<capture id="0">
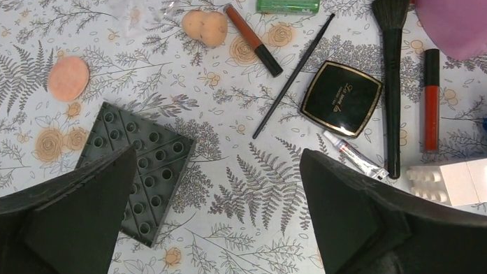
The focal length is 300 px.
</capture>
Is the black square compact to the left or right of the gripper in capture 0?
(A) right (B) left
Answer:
A
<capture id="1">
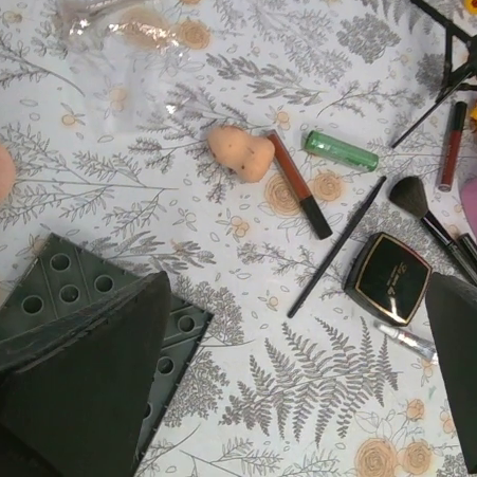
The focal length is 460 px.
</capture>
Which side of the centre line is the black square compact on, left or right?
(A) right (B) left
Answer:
A
